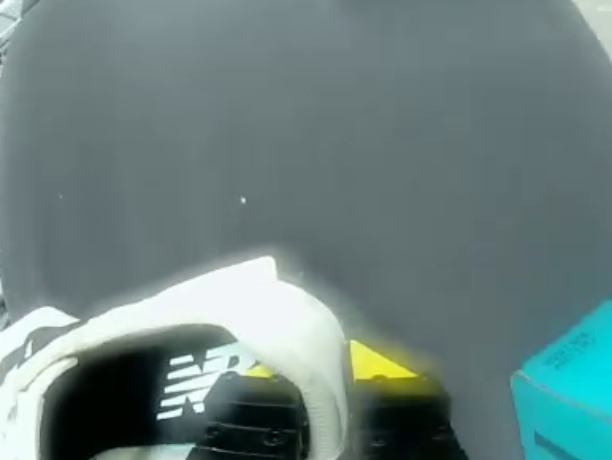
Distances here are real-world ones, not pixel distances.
pixel (343, 103) → pixel (270, 240) length = 11.0 cm
line length pixel (516, 278) to pixel (262, 72) = 24.8 cm
camera depth of pixel (516, 278) = 21.4 cm
sensor-to-pixel (343, 103) distance = 22.8 cm
pixel (270, 240) distance to camera = 22.1 cm
